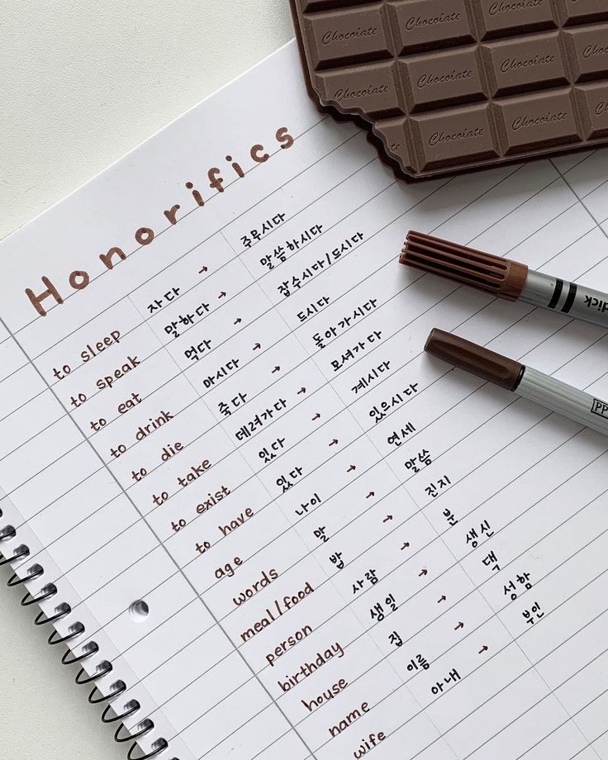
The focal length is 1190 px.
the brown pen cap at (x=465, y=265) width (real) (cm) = 0.9
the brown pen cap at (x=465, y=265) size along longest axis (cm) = 3.4
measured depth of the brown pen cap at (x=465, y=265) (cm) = 31.9
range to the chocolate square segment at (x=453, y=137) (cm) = 32.0
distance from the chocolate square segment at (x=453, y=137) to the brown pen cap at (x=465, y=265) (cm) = 3.5
